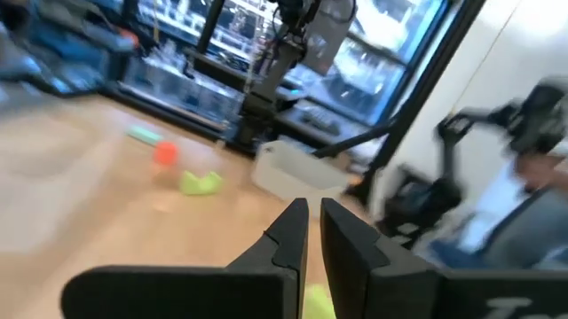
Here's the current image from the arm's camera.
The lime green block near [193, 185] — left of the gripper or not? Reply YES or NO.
YES

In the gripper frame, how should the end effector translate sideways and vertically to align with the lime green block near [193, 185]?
6.5 in to the left, 5.6 in down

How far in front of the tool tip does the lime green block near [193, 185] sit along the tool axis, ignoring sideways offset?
approximately 13.2 in

